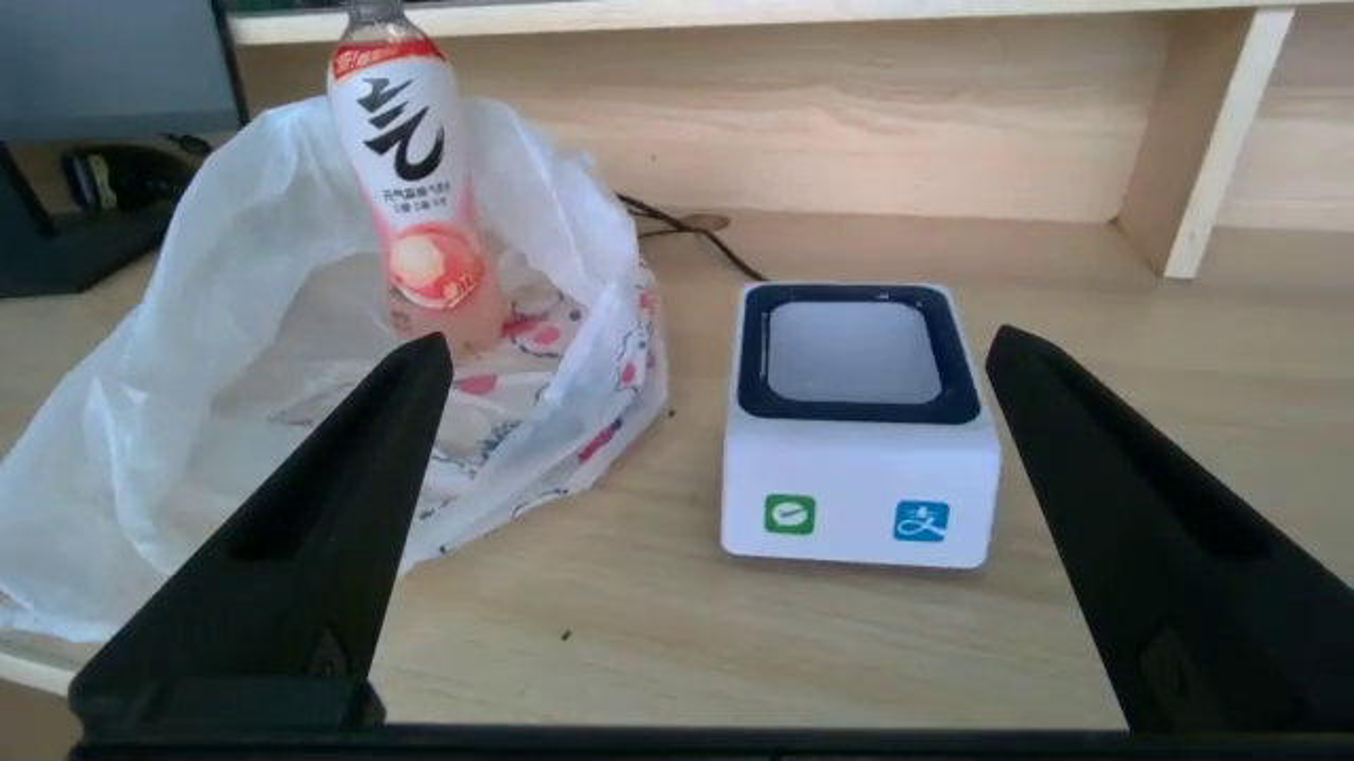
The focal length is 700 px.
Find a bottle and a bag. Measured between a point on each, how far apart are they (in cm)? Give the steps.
Bottle: pixel (392, 81), depth ≈ 33.4 cm
Bag: pixel (172, 421), depth ≈ 30.5 cm
Gap in the image plane ≈ 18.4 cm
Depth gap = 33.4 - 30.5 = 2.9 cm
Total distance = √(gap in the image plane² + depth gap²) = √(18.4² + 2.9²) = 18.6 cm
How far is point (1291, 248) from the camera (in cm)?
48.7
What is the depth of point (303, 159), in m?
0.42
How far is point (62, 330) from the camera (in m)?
0.50
